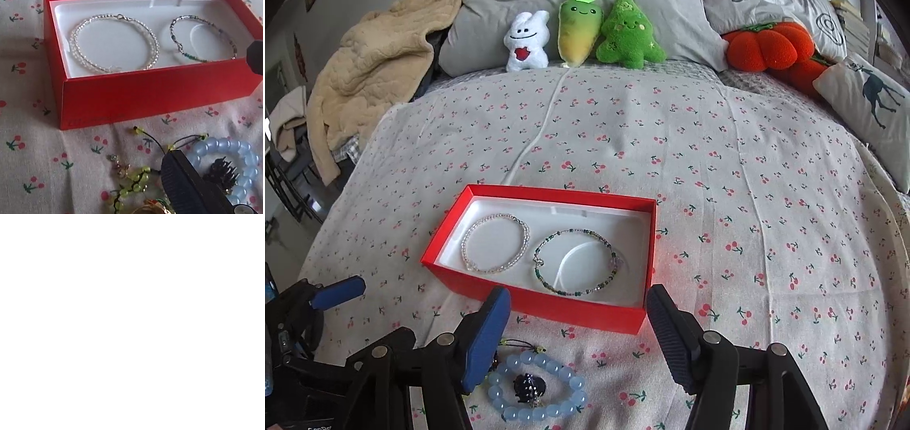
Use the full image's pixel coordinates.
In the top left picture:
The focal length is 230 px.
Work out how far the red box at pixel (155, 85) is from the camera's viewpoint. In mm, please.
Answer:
178 millimetres
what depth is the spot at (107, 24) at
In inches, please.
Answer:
8.2 inches
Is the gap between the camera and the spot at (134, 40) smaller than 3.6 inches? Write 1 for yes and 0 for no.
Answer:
0
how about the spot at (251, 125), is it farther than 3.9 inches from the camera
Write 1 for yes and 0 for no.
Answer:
1
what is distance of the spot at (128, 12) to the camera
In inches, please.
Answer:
8.7 inches
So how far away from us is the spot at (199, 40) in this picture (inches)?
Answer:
9.0 inches
